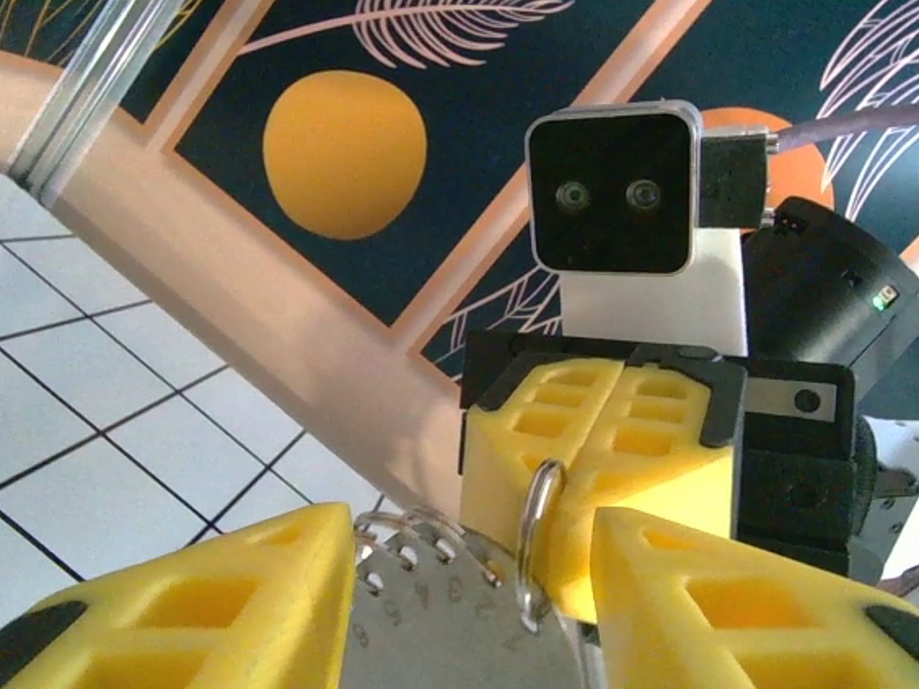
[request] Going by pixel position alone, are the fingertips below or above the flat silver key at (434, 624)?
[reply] Above.
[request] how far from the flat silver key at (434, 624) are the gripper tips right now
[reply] 1.6 cm.
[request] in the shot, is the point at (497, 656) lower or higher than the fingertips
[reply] Lower.
